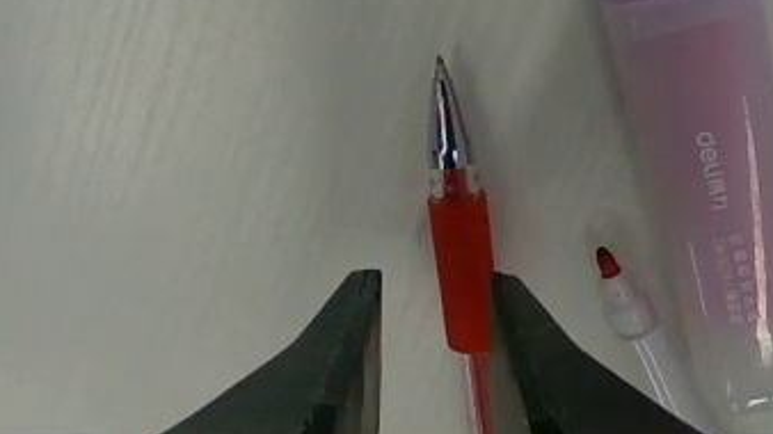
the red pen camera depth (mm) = 155
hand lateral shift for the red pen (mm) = right 4
